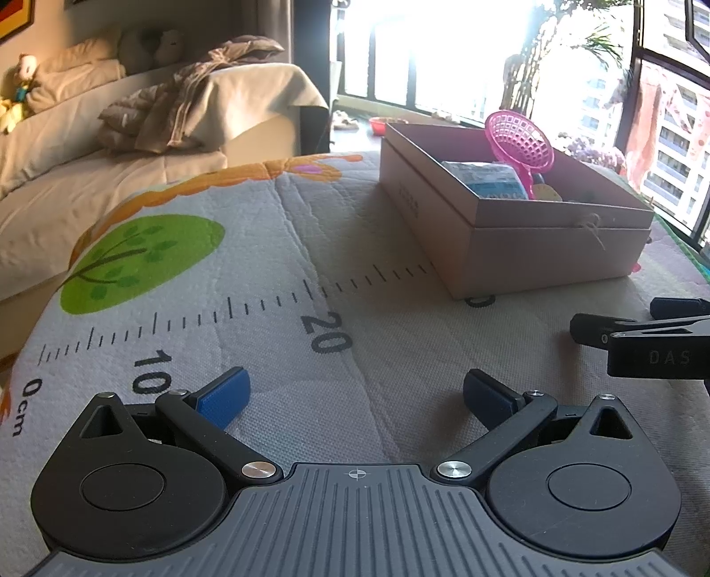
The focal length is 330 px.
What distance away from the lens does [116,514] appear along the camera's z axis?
3.8cm

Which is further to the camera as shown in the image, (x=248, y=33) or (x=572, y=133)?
(x=572, y=133)

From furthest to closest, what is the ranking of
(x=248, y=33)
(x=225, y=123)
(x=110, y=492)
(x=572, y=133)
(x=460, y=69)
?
(x=460, y=69) > (x=572, y=133) > (x=248, y=33) > (x=225, y=123) > (x=110, y=492)

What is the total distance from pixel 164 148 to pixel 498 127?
0.802 m

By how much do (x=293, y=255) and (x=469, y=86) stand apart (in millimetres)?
2792

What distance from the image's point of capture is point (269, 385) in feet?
0.500

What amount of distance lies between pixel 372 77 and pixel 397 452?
12.500ft

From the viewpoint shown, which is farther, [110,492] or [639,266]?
[639,266]

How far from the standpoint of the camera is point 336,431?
136 mm

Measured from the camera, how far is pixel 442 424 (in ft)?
0.453

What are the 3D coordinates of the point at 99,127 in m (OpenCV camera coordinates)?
(-0.876, -0.567, 0.772)

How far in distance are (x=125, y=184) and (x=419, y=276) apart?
0.802 meters

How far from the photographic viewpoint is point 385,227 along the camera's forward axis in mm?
269

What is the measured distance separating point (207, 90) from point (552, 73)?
2.097 meters

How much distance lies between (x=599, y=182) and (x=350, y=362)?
0.290m

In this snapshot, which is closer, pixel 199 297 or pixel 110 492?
pixel 110 492

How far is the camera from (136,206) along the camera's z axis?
309mm

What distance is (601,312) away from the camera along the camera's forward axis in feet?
0.638

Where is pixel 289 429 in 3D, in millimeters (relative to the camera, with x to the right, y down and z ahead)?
(-29, 60, 135)

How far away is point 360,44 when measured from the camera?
116.96 inches

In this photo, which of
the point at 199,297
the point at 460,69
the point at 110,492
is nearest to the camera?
the point at 110,492

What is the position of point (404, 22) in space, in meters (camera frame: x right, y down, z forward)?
(0.465, -2.596, 2.379)

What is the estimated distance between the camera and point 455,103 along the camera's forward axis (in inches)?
95.93
